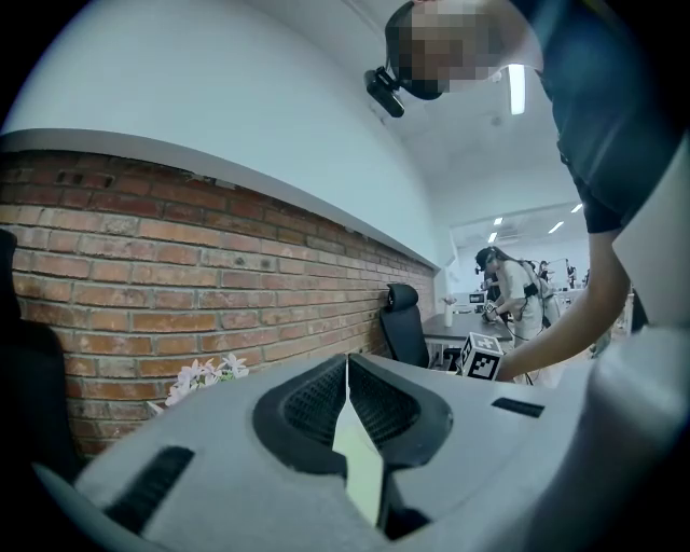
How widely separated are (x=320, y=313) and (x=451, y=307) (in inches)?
50.41

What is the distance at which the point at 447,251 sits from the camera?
2.332 meters

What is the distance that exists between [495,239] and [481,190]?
6.459ft

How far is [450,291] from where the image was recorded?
93.69 inches

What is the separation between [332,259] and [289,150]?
47.6cm

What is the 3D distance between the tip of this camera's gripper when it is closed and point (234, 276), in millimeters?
466

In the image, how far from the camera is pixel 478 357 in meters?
0.231

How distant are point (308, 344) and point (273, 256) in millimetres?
359

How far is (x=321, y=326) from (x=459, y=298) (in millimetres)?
3029

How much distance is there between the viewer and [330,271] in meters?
0.732

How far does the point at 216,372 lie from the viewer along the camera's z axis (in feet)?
0.897

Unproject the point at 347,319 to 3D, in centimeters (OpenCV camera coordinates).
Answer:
(1.2, 21.7, 77.9)

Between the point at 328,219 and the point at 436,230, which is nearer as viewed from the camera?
the point at 328,219

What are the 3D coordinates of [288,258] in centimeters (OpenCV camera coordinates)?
(-20.9, -6.4, 57.6)

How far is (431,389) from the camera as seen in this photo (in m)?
0.061

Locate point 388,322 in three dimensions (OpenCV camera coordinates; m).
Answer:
(0.245, 0.268, 0.879)

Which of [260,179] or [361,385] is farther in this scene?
[260,179]

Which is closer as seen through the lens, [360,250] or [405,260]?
[360,250]

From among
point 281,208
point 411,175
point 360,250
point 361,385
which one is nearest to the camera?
point 361,385

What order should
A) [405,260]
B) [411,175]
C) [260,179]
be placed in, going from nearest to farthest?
[260,179] < [405,260] < [411,175]

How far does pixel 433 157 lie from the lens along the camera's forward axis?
206.0 cm

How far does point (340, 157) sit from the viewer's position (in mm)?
656

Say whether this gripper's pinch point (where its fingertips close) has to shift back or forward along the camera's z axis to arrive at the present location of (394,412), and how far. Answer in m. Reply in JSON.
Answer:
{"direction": "back", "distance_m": 0.047}

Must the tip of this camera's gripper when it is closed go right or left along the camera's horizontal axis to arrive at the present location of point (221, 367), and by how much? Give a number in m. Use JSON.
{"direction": "left", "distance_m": 0.302}

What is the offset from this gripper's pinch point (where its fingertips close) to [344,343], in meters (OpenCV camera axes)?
(-0.012, 0.271, 0.631)

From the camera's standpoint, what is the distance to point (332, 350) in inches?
26.78

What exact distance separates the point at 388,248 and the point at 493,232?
3.788m
